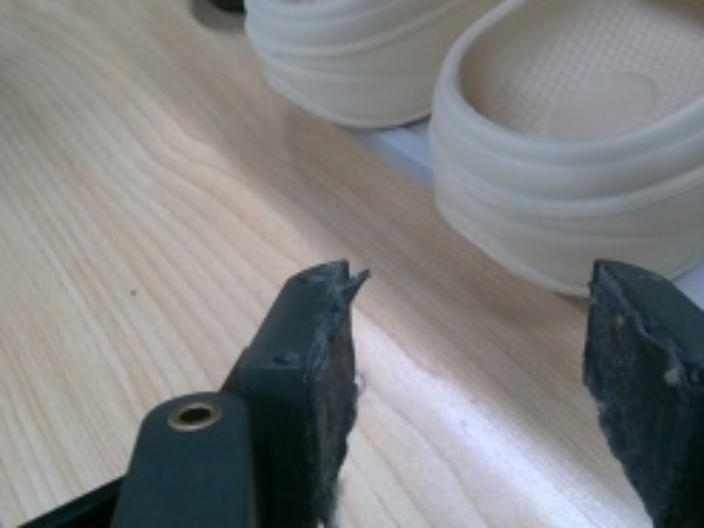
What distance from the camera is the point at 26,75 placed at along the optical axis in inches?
13.75

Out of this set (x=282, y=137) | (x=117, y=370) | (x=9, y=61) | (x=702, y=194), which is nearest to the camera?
(x=702, y=194)

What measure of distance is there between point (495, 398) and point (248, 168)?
143 mm

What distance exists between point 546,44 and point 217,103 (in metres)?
0.161

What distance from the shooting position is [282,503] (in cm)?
7.6

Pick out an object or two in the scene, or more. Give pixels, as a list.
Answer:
- clogs [657, 109]

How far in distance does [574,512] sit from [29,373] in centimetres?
18.4

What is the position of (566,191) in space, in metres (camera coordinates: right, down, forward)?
(0.051, -0.017, 0.142)

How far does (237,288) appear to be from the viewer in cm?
22.5

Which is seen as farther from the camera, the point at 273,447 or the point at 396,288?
the point at 396,288

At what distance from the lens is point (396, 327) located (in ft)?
0.648

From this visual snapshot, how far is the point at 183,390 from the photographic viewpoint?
0.670ft

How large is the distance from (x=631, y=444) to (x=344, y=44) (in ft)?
0.541

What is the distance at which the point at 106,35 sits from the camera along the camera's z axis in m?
0.355

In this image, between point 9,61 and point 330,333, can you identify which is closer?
point 330,333

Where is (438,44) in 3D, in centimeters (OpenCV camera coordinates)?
(3.1, -7.7, 21.4)

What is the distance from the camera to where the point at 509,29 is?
0.178 meters

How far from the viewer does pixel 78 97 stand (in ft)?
1.062
